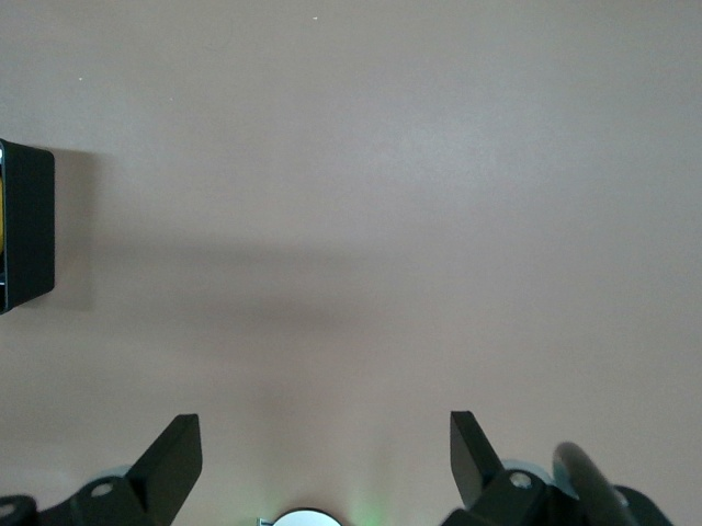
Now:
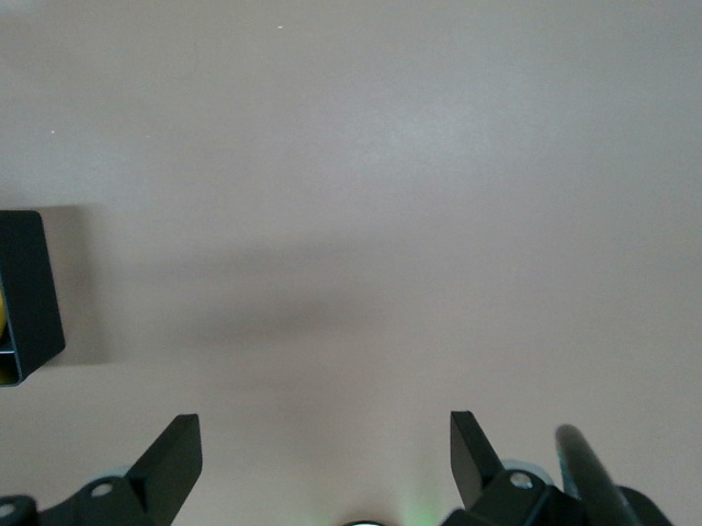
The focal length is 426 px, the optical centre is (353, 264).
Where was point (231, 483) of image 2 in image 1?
hidden
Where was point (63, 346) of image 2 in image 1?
[51, 287]
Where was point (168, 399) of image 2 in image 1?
[144, 356]
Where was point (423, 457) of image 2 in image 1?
[381, 455]
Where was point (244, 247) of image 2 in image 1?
[244, 221]
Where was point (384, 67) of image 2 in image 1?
[407, 73]
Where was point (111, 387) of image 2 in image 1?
[91, 335]
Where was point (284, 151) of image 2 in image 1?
[299, 136]
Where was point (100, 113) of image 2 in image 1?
[129, 69]
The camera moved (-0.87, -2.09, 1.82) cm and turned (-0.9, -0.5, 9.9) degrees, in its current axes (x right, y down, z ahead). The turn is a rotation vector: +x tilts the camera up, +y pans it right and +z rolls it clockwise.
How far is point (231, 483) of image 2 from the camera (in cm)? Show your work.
In image 1: hidden, so can't triangulate
Estimated depth: about 71.1 cm
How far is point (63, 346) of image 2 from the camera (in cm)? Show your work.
In image 1: (51, 287)
Lens distortion: small
With the camera's turn undone = (51, 287) rotated by (0.9, 0.5, -9.9) degrees = (65, 331)
Parallax in y = 331 - 346 = -15 px
Pixels from centre = 331 - 264 = 67 px
Depth = (focal length * move down - pixels from centre * move ahead) / parallax = (426 * (-2.09) - 67 * 1.82) / (-15) = (-890.34 - 121.94) / (-15) = -1012.28 / (-15) = 67.5 cm
